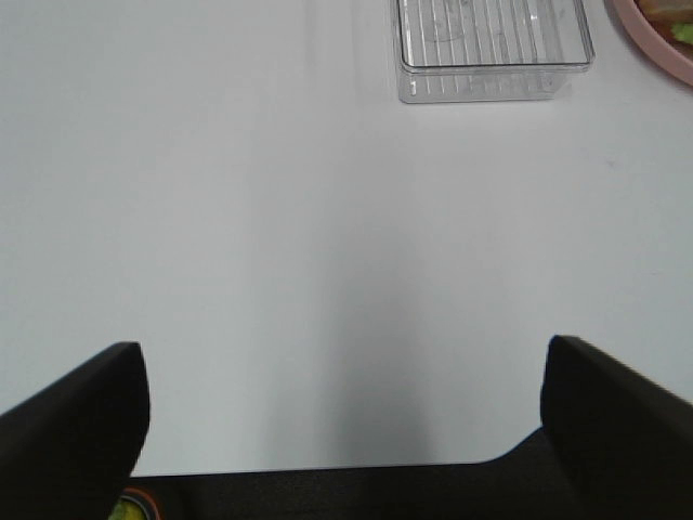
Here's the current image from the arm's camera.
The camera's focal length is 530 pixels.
Operator: Estimate depth: pixel (72, 169).
Robot: roughly 374 mm
Operator: Going by depth from the camera, is pixel (541, 88) the nearer one relative to pixel (403, 444)?
Robot: no
Operator: Would you say pixel (479, 449) or pixel (73, 109) is farther from the camera?
Robot: pixel (73, 109)
Operator: Could you check if pixel (291, 213) is closer to the camera than 800 mm?
Robot: yes
Operator: What distance separates pixel (377, 245) from the camera?
Robot: roughly 367 mm
Operator: Q: distance between pixel (541, 88) and pixel (403, 444)?
Robot: roughly 270 mm
